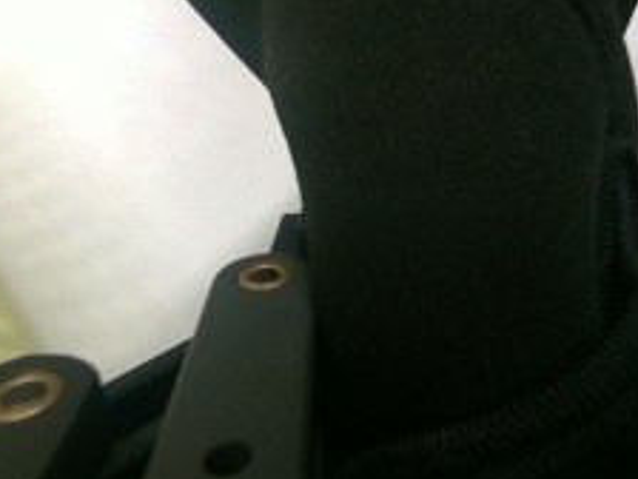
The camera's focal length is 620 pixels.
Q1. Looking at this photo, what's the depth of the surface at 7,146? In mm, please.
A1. 258

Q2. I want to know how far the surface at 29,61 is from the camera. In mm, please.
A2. 270

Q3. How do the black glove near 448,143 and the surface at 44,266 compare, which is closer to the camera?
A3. black glove near 448,143

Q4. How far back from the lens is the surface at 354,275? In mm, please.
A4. 73

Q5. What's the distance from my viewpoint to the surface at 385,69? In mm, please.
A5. 67

